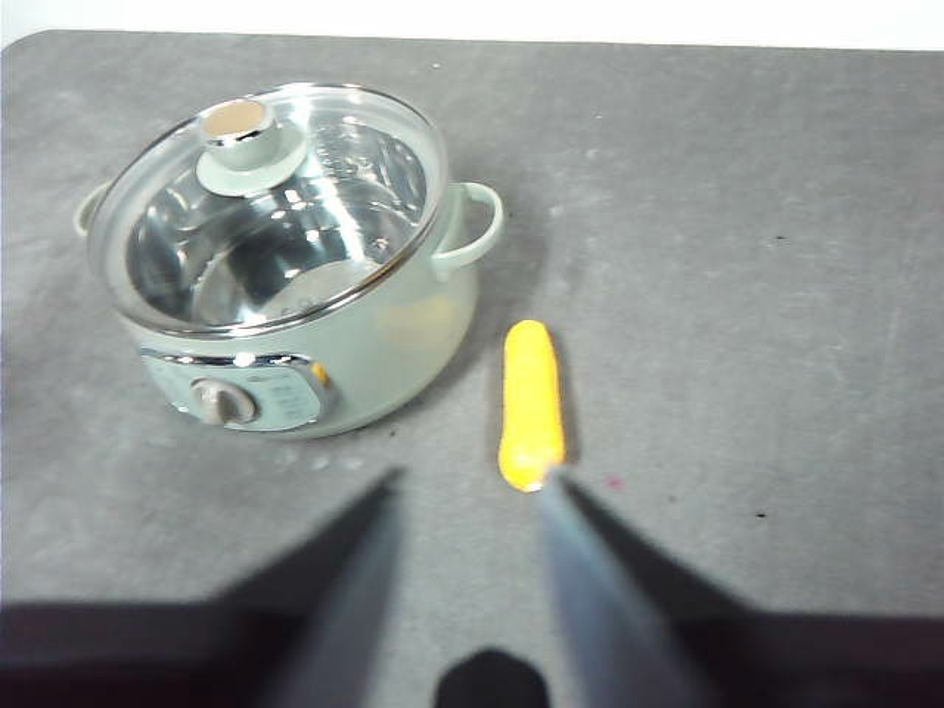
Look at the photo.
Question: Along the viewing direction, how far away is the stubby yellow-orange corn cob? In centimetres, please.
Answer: ~43.6 centimeters

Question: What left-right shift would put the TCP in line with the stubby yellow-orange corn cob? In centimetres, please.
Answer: 3.3 centimeters to the right

